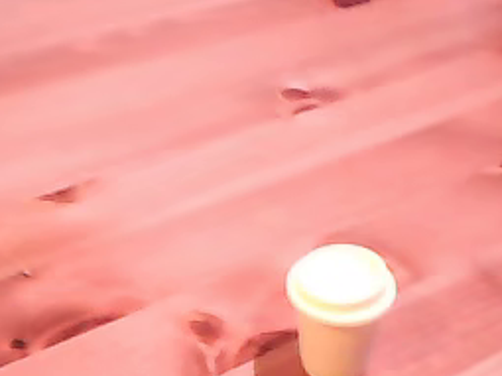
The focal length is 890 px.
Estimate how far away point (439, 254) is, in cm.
37.7
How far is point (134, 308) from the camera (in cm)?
34.6
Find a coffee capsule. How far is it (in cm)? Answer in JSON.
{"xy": [341, 312], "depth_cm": 29.2}
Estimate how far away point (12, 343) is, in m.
0.33
